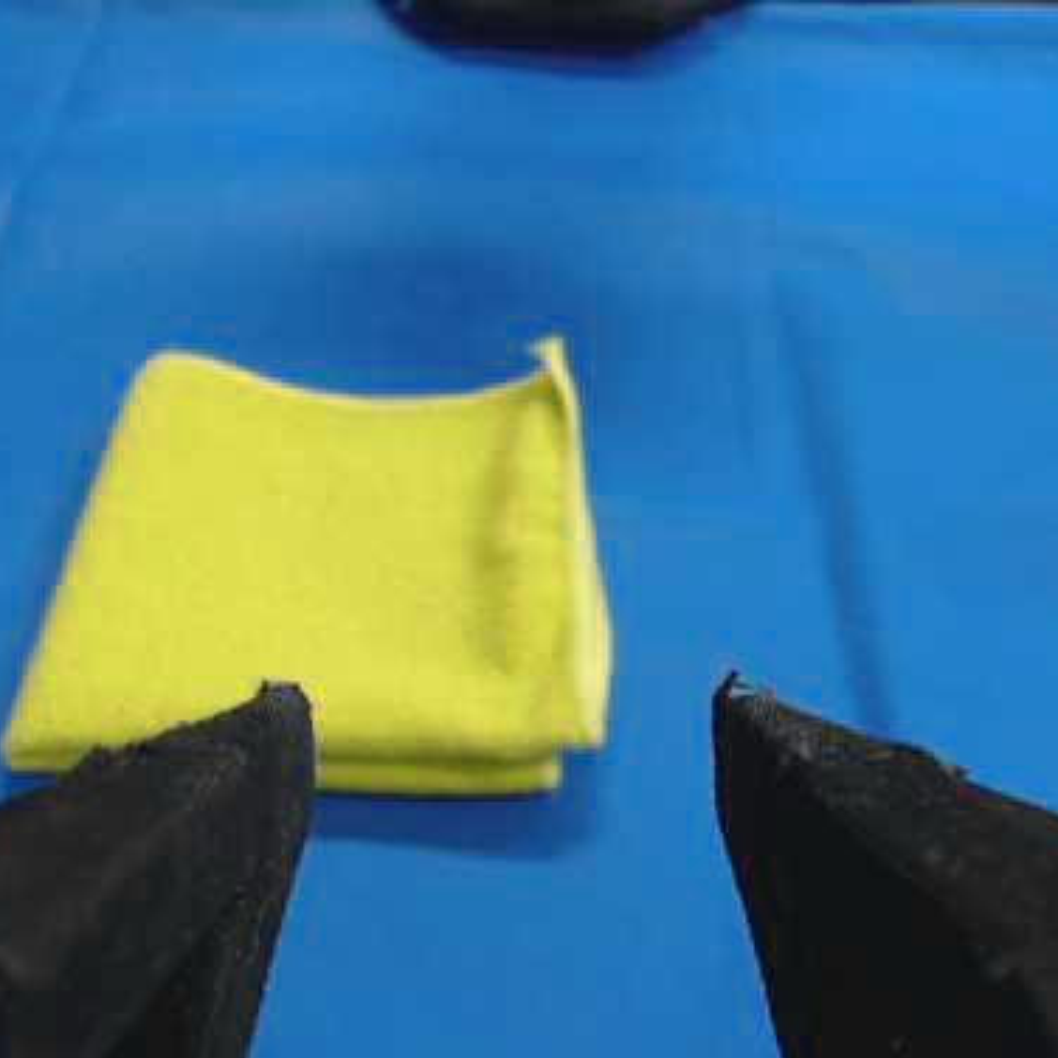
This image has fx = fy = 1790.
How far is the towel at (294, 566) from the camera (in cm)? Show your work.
Physical span ≈ 14.7 cm
Edges: (63, 566), (597, 566)
Apparent span = 597 - 63 = 534 px
Distance = focal length * physical span / apparent span = 1790 * 14.7 / 534 = 49.3 cm
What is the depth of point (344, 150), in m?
0.678
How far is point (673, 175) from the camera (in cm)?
67.1
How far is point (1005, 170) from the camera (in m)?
0.678
